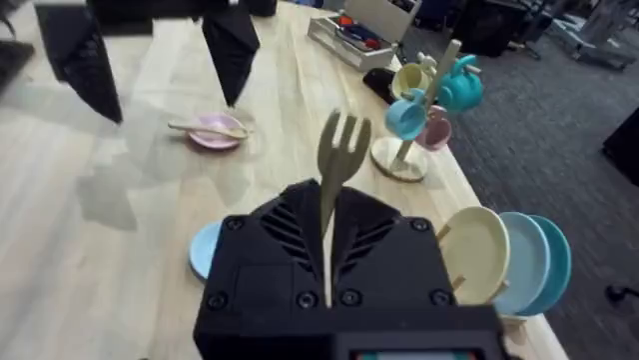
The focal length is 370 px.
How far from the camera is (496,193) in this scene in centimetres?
201.2

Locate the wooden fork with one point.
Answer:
(337, 150)

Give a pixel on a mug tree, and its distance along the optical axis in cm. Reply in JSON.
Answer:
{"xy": [424, 100], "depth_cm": 51.7}

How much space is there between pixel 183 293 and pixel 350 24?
2.334ft

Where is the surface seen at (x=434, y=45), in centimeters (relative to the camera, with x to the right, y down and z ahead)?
(93.6, -109.4, 308.6)

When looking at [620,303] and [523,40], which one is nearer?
[620,303]

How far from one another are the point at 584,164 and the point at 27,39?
2.98 meters

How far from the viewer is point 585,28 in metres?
3.97

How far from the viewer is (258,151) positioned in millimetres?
534

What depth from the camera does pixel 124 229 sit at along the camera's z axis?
0.39m

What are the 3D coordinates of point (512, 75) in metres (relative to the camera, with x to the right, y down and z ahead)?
(1.752, -0.923, 3.389)

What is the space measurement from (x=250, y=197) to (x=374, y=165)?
21.3cm

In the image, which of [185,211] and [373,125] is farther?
[373,125]

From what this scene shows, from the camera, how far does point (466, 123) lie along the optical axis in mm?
2494

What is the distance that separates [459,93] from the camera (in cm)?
47.1

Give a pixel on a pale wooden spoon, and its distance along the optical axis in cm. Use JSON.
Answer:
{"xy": [208, 127], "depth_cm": 51.1}

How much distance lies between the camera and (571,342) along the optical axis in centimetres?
145.3

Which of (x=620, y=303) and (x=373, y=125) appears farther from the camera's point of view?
(x=620, y=303)

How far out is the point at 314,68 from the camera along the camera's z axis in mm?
760

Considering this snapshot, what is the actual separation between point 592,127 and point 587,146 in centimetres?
41.3
